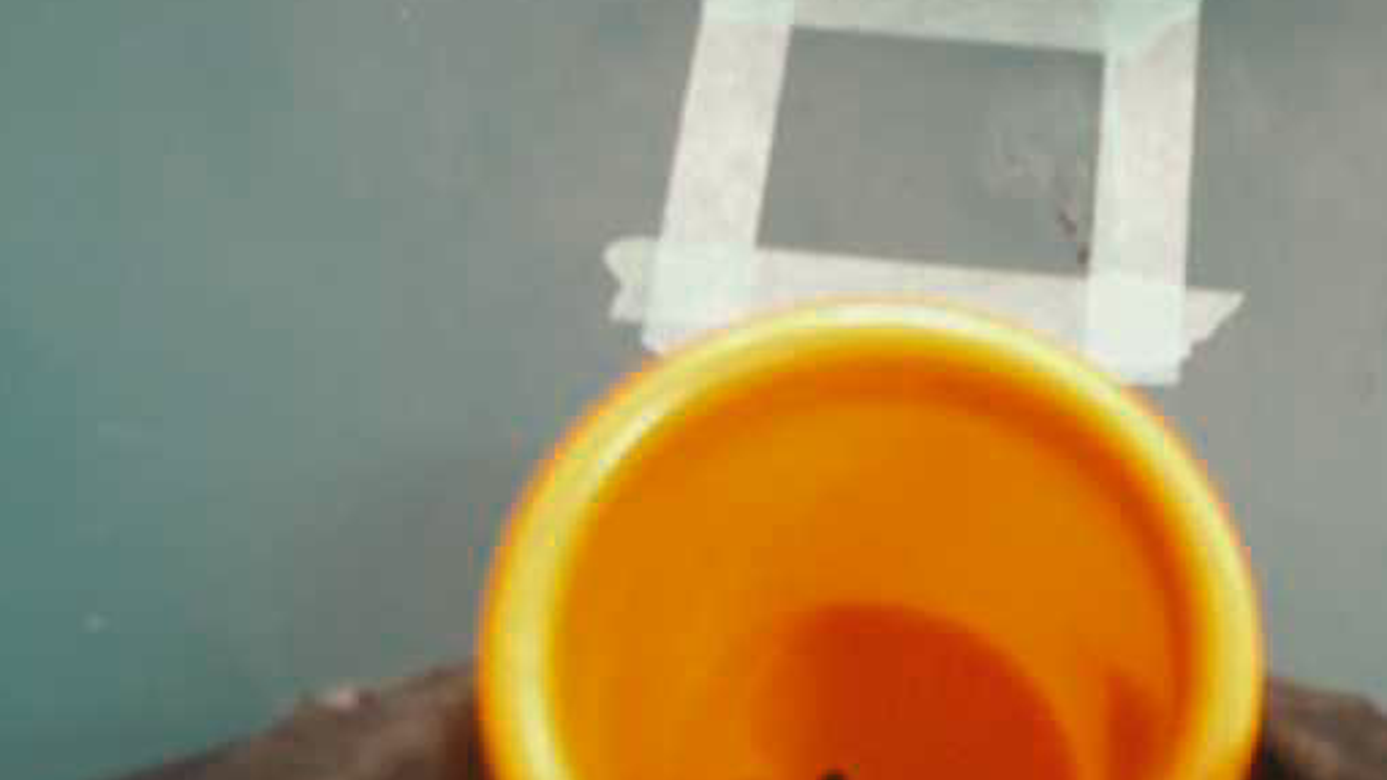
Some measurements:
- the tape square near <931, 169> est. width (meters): 0.04
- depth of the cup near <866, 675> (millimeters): 159
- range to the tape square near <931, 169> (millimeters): 206
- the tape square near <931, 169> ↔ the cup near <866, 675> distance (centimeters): 8
